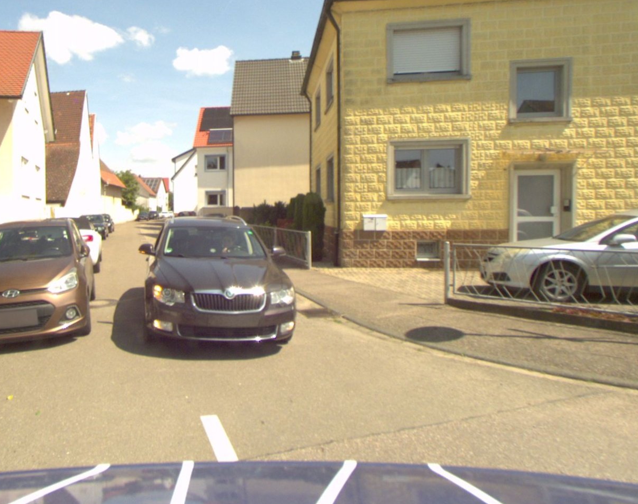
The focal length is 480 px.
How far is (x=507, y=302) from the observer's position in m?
9.35

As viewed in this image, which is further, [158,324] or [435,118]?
[435,118]

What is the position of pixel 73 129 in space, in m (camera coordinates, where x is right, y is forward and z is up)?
(-17.29, 30.31, 8.66)

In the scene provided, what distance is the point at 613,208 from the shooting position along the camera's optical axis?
1323 centimetres

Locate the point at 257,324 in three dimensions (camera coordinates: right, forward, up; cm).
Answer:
(-69, 511, -77)

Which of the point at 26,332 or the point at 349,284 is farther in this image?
the point at 349,284

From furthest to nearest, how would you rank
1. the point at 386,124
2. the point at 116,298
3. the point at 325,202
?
1. the point at 325,202
2. the point at 386,124
3. the point at 116,298

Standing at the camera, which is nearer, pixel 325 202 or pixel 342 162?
pixel 342 162

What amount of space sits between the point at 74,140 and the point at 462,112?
26633 millimetres

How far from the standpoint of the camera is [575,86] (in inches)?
507

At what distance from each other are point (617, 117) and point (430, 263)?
5190 millimetres

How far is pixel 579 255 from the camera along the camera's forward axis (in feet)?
28.3

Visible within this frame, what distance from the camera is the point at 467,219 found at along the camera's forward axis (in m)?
12.9

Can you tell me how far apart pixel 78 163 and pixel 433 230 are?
2349 cm

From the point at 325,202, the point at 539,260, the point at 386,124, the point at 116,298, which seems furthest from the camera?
the point at 325,202

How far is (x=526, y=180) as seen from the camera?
13.3 metres

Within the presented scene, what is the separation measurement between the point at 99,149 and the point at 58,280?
4310 centimetres

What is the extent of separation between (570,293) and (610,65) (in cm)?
697

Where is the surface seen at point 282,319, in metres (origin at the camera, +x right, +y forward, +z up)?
(-0.46, 5.43, -0.74)

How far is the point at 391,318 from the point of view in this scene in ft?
26.8

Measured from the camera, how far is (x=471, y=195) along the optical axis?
12.8m

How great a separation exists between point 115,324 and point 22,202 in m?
10.6

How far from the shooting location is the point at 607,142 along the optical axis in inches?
514
